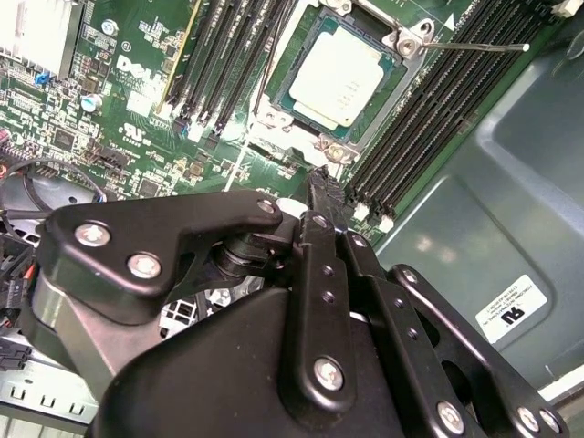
Relative to the camera, point (x=411, y=278) sits at a depth of 12 cm.
The distance separating point (x=301, y=231) and point (x=483, y=143) is roughly 16 cm.
As the crow flies, point (x=255, y=70) to point (x=411, y=278) is 15 cm.
